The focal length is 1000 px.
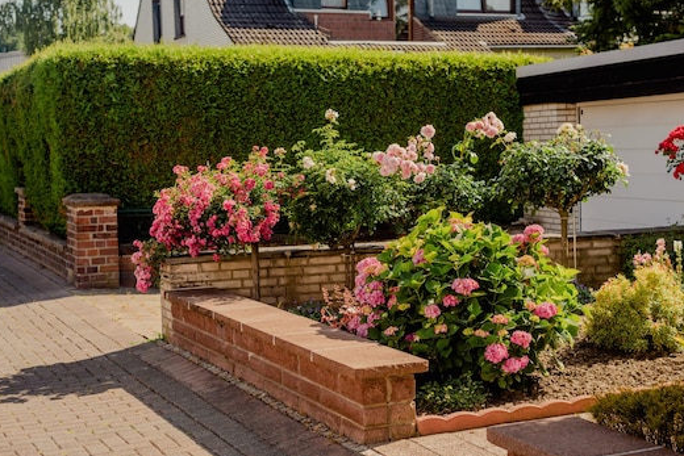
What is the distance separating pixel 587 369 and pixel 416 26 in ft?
75.9

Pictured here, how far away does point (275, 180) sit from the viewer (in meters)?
9.50

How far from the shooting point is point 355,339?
6533 millimetres

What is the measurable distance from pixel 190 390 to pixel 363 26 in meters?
22.0

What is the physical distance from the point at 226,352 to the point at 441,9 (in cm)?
2345

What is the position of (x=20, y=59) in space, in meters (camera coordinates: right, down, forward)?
(-22.06, -11.55, 68.73)

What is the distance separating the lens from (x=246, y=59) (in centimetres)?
1469

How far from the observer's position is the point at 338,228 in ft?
29.6

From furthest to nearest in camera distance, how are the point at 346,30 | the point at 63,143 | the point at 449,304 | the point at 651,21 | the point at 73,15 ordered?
1. the point at 73,15
2. the point at 346,30
3. the point at 651,21
4. the point at 63,143
5. the point at 449,304

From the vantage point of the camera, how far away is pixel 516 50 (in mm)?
28423

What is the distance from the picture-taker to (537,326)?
247 inches

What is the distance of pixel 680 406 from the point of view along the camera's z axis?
4130 mm

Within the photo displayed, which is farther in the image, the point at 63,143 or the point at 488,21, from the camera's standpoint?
the point at 488,21

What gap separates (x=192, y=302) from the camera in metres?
8.31

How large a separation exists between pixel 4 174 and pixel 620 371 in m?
14.9

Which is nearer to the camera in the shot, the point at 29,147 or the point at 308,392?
the point at 308,392

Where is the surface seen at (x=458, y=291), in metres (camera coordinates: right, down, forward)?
(0.72, 0.39, 6.16)

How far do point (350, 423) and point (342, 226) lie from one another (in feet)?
11.5

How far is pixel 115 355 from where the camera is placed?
29.1 ft

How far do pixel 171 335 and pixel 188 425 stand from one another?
2.47 m

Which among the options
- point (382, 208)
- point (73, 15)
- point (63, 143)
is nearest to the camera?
point (382, 208)

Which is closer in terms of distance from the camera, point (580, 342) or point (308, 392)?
point (308, 392)

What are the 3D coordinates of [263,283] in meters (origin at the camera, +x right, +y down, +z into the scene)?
(-0.74, 0.52, 9.47)
